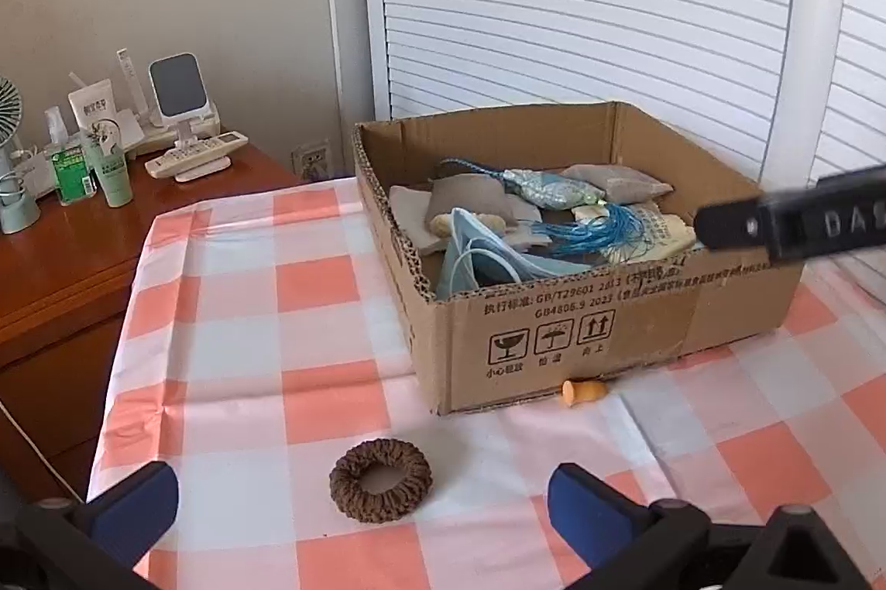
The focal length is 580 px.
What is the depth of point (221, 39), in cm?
87.4
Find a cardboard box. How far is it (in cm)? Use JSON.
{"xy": [496, 344], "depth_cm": 26.7}
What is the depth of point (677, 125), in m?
0.561
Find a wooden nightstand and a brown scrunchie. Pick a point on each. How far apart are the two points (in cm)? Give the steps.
Wooden nightstand: at (40, 298), depth ≈ 52.0 cm
Brown scrunchie: at (371, 508), depth ≈ 24.8 cm
Gap across the image ≈ 34.7 cm
Depth gap = 52.0 - 24.8 = 27.2 cm
Straight-line distance = √(gap across the image² + depth gap²) = √(34.7² + 27.2²) = 44.1 cm
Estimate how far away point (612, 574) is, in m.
0.071
